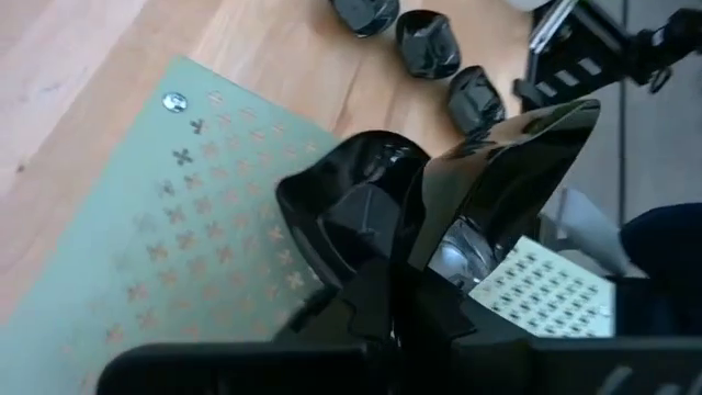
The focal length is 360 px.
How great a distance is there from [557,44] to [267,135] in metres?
0.667

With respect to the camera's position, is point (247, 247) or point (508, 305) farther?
point (508, 305)

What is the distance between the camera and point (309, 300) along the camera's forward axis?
0.161 meters

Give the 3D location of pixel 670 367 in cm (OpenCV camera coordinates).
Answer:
(3.2, 1.7, 3.5)

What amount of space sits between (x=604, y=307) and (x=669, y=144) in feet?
10.521

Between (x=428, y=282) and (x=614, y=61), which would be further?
(x=614, y=61)

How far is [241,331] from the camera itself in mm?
145

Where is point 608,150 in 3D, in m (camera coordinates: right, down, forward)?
(1.605, -0.317, 2.218)

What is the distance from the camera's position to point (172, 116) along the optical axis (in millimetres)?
152

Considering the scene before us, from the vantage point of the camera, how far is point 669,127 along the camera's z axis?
2.648 m

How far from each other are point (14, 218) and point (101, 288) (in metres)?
0.161

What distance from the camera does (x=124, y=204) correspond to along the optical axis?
0.446 ft

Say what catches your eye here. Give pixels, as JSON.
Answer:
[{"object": "glossy black mini plate", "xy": [516, 154]}]

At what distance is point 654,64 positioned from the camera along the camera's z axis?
0.624 m

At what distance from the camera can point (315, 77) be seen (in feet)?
1.148

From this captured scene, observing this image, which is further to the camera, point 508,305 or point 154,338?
point 508,305

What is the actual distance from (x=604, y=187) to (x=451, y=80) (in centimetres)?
219.1

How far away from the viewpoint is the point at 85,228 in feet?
0.422
